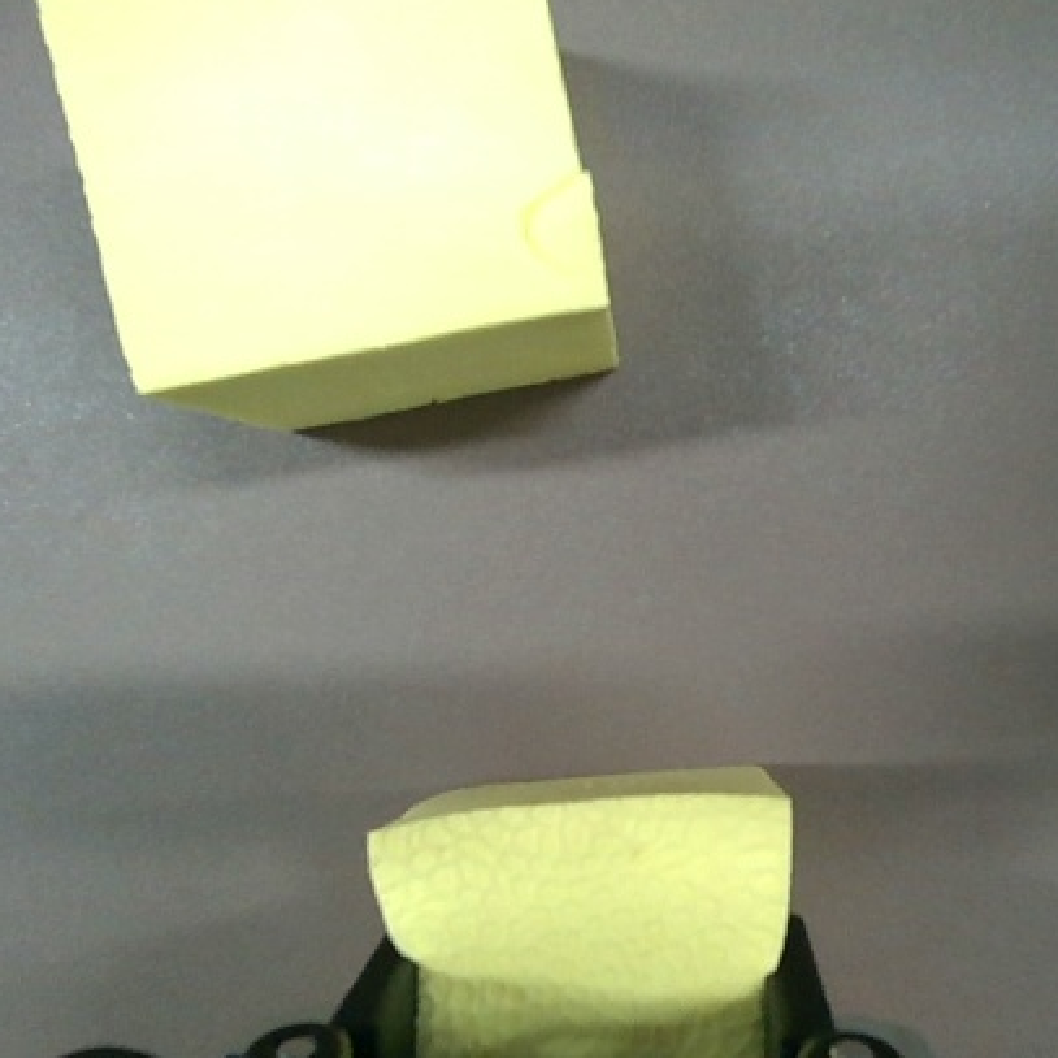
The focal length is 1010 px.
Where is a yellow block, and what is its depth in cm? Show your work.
Pixel: (339, 188)
Endpoints: (93, 219), (570, 126)
Apparent size = √((570 - 93)² + (219 - 126)²) = 486 px
True size ≈ 6.2 cm
Distance = focal length × true size / apparent size = 1010 × 6.2 / 486 = 12.9 cm
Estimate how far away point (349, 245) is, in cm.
12.9
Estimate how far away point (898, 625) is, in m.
0.194
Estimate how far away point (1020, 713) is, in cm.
19.6
